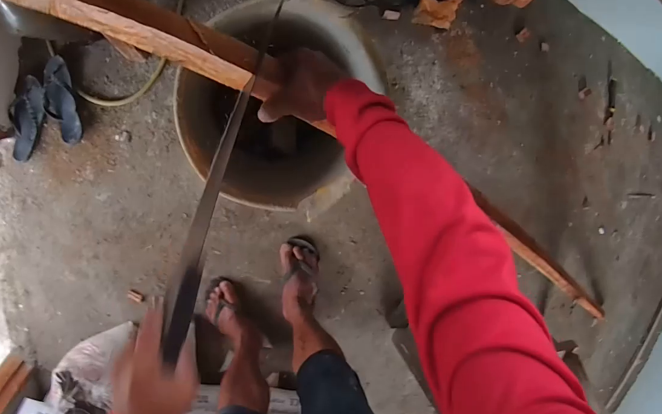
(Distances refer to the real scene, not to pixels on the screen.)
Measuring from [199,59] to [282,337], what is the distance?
2.853ft

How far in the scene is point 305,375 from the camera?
0.675 metres

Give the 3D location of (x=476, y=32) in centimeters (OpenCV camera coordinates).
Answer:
(43.1, -48.6, 91.6)

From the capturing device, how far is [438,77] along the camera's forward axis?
36.76 inches

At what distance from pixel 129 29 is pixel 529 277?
1356 millimetres

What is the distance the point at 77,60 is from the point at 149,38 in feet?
2.085

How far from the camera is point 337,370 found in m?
0.638

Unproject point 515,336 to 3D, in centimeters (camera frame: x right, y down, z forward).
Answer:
(12.0, 7.9, 20.6)

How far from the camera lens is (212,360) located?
101.3 centimetres

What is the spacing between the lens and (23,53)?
0.669 m

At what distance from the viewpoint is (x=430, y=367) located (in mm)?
261

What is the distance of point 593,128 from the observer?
1.069 metres

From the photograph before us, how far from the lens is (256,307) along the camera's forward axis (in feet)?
3.315

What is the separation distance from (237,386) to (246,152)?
0.495 m

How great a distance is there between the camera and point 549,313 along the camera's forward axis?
1.231 meters

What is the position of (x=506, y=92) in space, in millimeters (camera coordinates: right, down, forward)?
(530, -334, 976)
